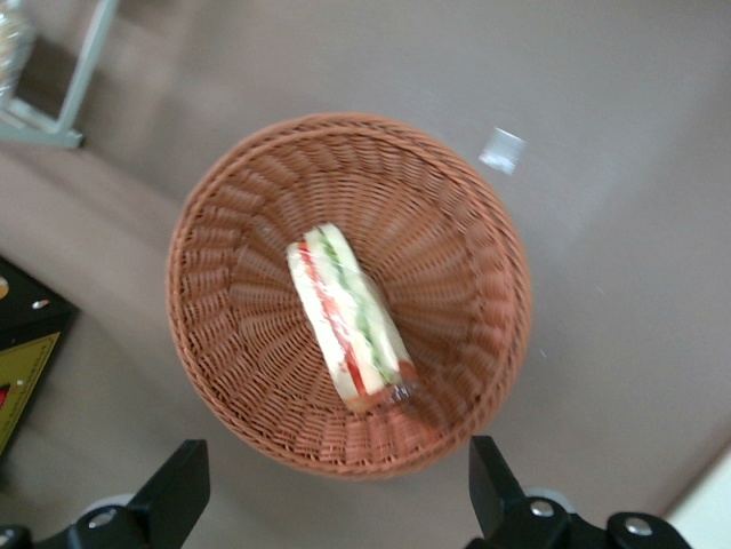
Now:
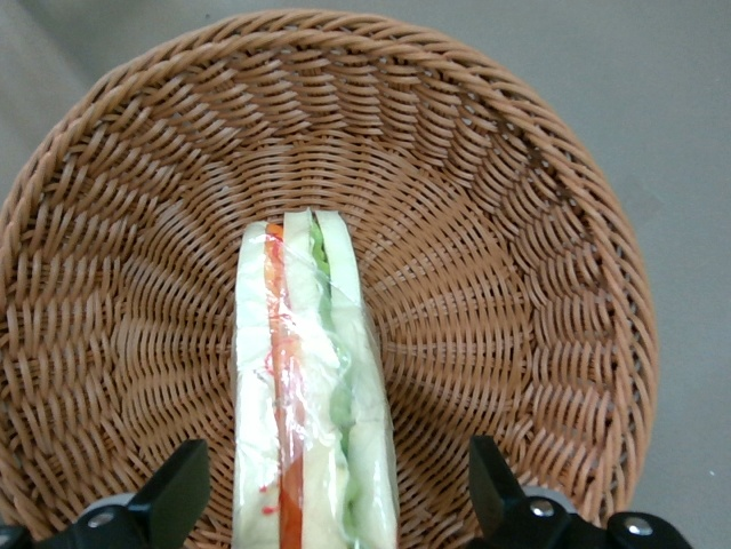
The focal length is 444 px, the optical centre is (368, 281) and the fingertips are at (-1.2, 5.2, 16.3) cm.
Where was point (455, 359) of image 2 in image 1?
[426, 279]
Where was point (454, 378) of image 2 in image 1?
[429, 289]
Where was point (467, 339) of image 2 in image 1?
[429, 265]
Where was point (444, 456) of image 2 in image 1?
[437, 332]
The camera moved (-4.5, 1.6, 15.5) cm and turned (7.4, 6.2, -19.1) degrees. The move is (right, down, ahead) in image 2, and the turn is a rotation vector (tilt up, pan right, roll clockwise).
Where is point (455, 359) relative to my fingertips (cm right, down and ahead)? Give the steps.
In image 1: (426, 279)
Lens distortion: small
Corrected for the turn = (426, 279) rotated by (-7.4, -6.2, 19.1) degrees = (367, 347)
Parallax in x = 367 − 455 = -88 px
Pixels from centre = 367 − 368 = -1 px
Depth = (focal length × move right − pixels from centre × move ahead) / parallax = (444 × (-4.5) − (-1) × 15.5) / (-88) = (-1998 − (-15.5)) / (-88) = -1982.5 / (-88) = 22.5 cm
Right of the camera = (x − centre x) × depth / focal length = (455 − 368) × 22.5 / 444 = 4.4 cm
Down from the camera = (y − centre y) × depth / focal length = (359 − 281) × 22.5 / 444 = 4.0 cm
From the fingertips = (right, down, depth) − fingertips = (4.4, 4.0, 22.5) − (-1.2, 5.2, 16.3) = (5.6, -1.2, 6.2) cm
If I closed now, would that point be between the fingertips? no
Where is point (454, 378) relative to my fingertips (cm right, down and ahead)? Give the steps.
In image 1: (429, 289)
Lens distortion: small
Corrected for the turn = (429, 289) rotated by (-7.4, -6.2, 19.1) degrees = (366, 357)
Parallax in x = 366 − 454 = -88 px
Pixels from centre = 366 − 368 = -2 px
Depth = (focal length × move right − pixels from centre × move ahead) / parallax = (444 × (-4.5) − (-2) × 15.5) / (-88) = (-1998 − (-31)) / (-88) = -1967 / (-88) = 22.4 cm
Right of the camera = (x − centre x) × depth / focal length = (454 − 368) × 22.4 / 444 = 4.3 cm
Down from the camera = (y − centre y) × depth / focal length = (378 − 281) × 22.4 / 444 = 4.9 cm
From the fingertips = (right, down, depth) − fingertips = (4.3, 4.9, 22.4) − (-1.2, 5.2, 16.3) = (5.5, -0.3, 6.1) cm
If I closed now, would that point be between the fingertips? no
